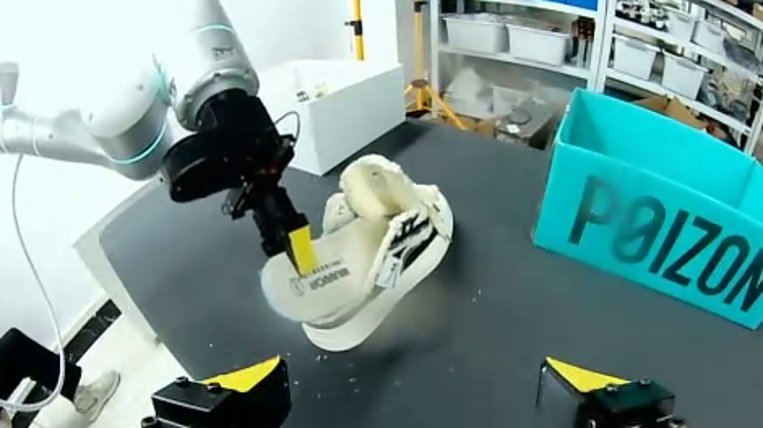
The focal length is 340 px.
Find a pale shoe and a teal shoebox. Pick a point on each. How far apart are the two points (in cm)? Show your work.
Pale shoe: at (369, 258), depth ≈ 34.1 cm
Teal shoebox: at (676, 226), depth ≈ 31.5 cm
Gap across the image ≈ 35.3 cm
Depth gap = 34.1 − 31.5 = 2.6 cm
Total distance = √(gap across the image² + depth gap²) = √(35.3² + 2.6²) = 35.4 cm
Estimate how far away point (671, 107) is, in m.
1.360
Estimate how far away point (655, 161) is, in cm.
50.8
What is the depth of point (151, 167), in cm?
30.2
